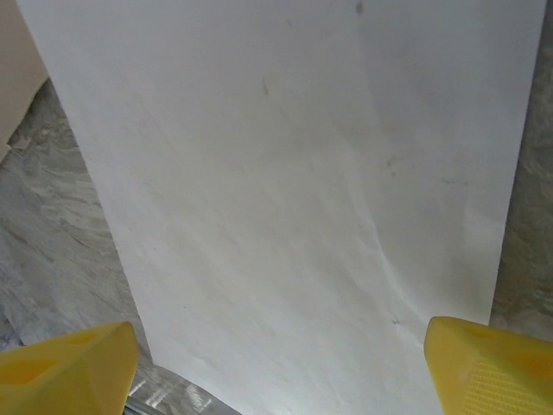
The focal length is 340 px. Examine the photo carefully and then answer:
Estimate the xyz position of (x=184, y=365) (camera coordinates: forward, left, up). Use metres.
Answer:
(0.241, 0.067, -0.113)

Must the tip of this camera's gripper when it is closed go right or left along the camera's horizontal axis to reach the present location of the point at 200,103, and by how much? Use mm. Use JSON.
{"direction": "left", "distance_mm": 31}

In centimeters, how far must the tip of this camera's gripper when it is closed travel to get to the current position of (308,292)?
4.6

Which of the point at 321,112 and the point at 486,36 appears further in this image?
the point at 321,112

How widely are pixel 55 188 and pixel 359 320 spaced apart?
0.234 meters

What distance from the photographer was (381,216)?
4.17 inches

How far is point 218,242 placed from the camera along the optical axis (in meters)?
0.160

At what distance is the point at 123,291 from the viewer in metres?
0.251

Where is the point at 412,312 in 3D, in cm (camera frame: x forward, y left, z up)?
(11.3, -4.6, -3.5)

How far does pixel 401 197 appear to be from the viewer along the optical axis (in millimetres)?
100

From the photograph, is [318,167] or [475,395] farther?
[318,167]

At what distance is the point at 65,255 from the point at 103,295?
0.054 m

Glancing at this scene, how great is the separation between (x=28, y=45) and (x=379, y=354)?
23.3 cm

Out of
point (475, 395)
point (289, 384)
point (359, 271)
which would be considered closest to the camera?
point (475, 395)

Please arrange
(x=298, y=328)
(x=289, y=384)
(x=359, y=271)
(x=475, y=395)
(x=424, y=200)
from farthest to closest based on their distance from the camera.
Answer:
(x=289, y=384) → (x=298, y=328) → (x=359, y=271) → (x=424, y=200) → (x=475, y=395)

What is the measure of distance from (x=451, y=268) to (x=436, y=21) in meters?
0.067

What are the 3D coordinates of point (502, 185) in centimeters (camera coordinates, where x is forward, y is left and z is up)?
(8.4, -5.6, 0.6)

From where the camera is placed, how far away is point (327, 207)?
116 mm

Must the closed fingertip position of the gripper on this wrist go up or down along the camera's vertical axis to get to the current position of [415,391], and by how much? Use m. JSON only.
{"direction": "down", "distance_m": 0.034}

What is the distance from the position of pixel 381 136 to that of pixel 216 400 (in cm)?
22.0

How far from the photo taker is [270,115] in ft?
0.374

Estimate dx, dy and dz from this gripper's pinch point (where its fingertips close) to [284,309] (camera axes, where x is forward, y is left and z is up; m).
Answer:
(0.058, -0.002, -0.010)

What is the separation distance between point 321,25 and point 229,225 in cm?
8.8

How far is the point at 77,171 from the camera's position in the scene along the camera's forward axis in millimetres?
215

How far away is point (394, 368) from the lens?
12.8cm

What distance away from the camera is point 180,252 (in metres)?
0.182

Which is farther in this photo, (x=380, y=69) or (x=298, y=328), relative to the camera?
(x=298, y=328)
